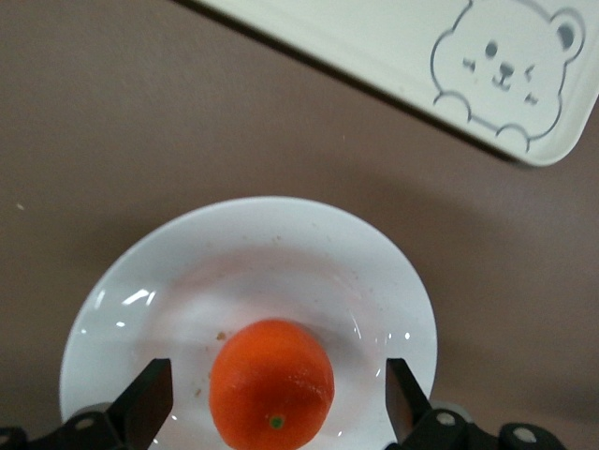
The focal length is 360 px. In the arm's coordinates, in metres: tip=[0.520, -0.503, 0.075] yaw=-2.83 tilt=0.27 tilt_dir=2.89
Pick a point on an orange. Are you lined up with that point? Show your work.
Orange: at (271, 384)
Spot straight below the gripper: (260, 301)
Gap right in the picture ≈ -0.002 m
Gap up in the picture ≈ -0.023 m
Picture right, in the arm's axes = (cos(yaw), sin(yaw)) = (cos(-2.83), sin(-2.83)) = (-0.952, -0.307)
Picture up, in the arm's axes = (-sin(yaw), cos(yaw)) = (0.307, -0.952)
Move = gap right × picture right + gap up × picture up = -0.002 × (-0.952, -0.307) + (-0.023) × (0.307, -0.952) = (-0.005, 0.023) m
Target = tip + move = (0.520, -0.503) + (-0.005, 0.023) = (0.515, -0.480) m
Distance to move = √((-0.005)² + 0.023²) = 0.024 m
Lined up (within 0.02 m)? 0.024 ≥ 0.02, so no
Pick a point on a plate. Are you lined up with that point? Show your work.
Plate: at (281, 244)
Spot straight below the gripper: (260, 301)
Gap right in the picture ≈ 0.012 m
Gap up in the picture ≈ 0.041 m
Picture right, in the arm's axes = (cos(yaw), sin(yaw)) = (cos(-2.83), sin(-2.83)) = (-0.952, -0.307)
Picture up, in the arm's axes = (-sin(yaw), cos(yaw)) = (0.307, -0.952)
Move = gap right × picture right + gap up × picture up = 0.012 × (-0.952, -0.307) + 0.041 × (0.307, -0.952) = (0.001, -0.043) m
Target = tip + move = (0.520, -0.503) + (0.001, -0.043) = (0.521, -0.546) m
Distance to move = √(0.001² + (-0.043)²) = 0.043 m
Lined up (within 0.02 m)? 0.043 ≥ 0.02, so no
